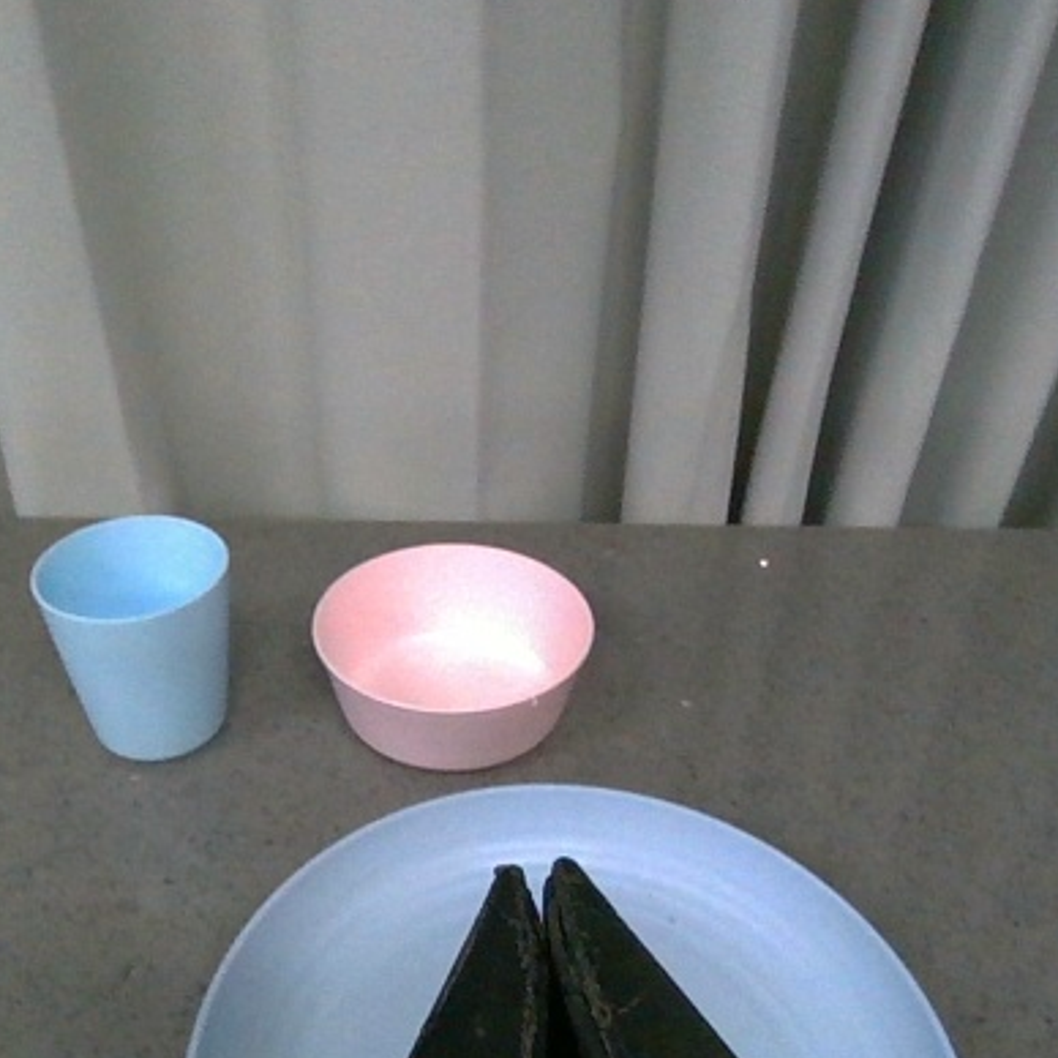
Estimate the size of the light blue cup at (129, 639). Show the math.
True span: about 9.9 cm
Edge pixels: (129, 519), (129, 756)
Span in pixels = 756 - 519 = 237 px
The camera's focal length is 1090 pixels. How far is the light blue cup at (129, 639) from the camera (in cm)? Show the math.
Depth = focal length * true span / span in pixels = 1090 * 9.9 / 237 = 45.5 cm
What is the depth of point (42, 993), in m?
0.361
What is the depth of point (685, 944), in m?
0.364
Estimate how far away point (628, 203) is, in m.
0.531
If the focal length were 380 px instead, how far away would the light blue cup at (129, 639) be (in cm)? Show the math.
Depth = focal length * true span / span in pixels = 380 * 9.9 / 237 = 15.9 cm
